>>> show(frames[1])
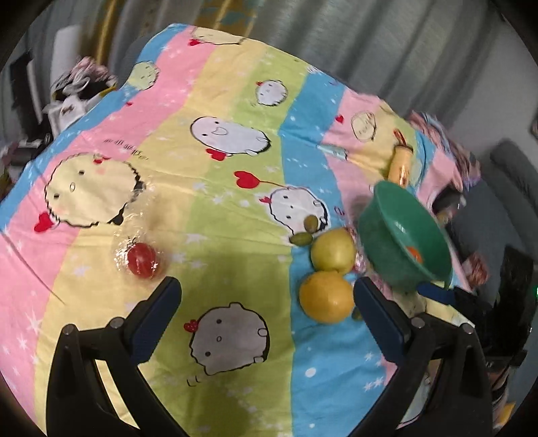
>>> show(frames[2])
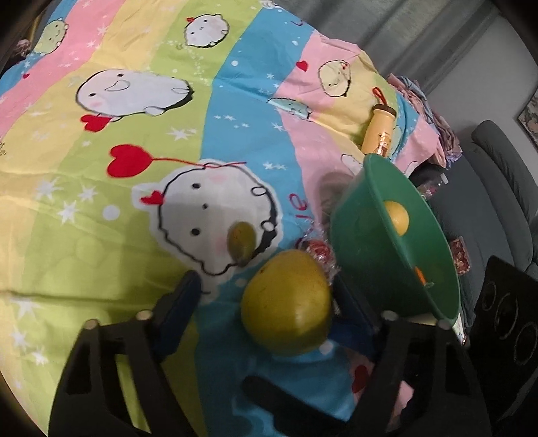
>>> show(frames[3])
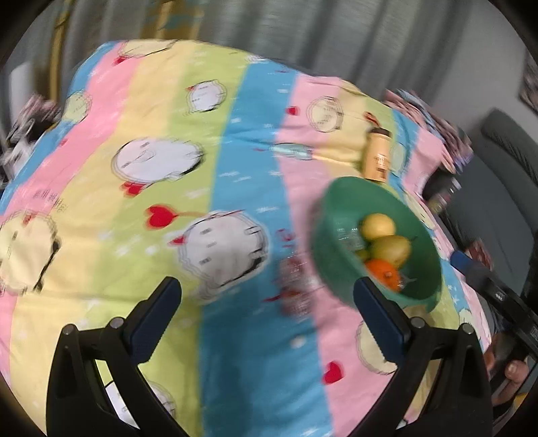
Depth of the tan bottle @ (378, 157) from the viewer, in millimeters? 446 mm.
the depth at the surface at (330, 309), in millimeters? 216 mm.
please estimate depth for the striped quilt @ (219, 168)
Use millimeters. 336 mm.
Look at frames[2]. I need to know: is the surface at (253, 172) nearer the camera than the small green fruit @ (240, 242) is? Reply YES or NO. NO.
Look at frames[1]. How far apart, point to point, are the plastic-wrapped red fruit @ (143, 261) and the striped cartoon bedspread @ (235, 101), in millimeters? 436 mm.
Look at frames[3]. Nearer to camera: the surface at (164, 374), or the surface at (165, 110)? The surface at (164, 374).
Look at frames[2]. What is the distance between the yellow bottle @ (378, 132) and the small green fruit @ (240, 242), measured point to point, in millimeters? 435 mm.
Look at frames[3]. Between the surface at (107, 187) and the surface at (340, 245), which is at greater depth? The surface at (107, 187).
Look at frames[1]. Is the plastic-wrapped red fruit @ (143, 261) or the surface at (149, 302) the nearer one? The surface at (149, 302).
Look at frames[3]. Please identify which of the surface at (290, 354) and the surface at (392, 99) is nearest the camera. The surface at (290, 354).
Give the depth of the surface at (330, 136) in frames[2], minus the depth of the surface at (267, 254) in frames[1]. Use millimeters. 142 mm.
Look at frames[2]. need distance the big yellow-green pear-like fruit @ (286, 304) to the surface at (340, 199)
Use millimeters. 136 mm.
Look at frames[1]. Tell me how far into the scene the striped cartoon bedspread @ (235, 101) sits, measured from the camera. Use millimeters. 439 mm.
